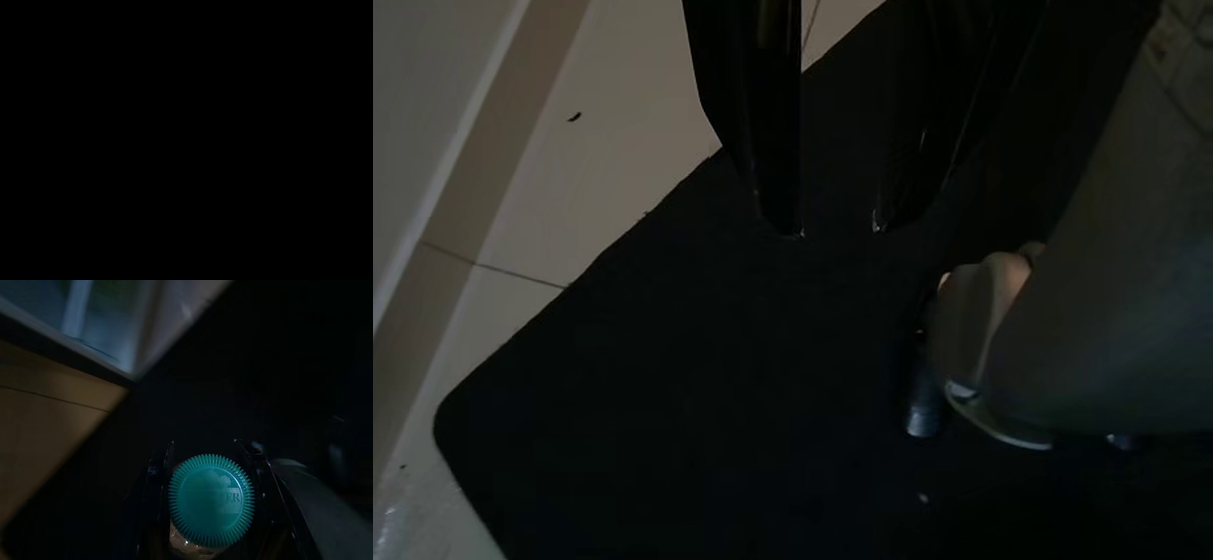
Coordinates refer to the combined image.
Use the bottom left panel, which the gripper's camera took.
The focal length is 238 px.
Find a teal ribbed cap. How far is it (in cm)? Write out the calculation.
Position in the image: (211, 501)
Edge pixels: (209, 547), (213, 454)
Apparent size = sqrt((213 - 209)^2 + (547 - 454)^2) = 93 px
Physical size ≈ 2.9 cm
Distance = focal length * physical size / apparent size = 238 * 2.9 / 93 = 7.4 cm
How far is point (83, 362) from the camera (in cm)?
39.1
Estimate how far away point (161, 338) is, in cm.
65.2
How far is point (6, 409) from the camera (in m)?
0.800
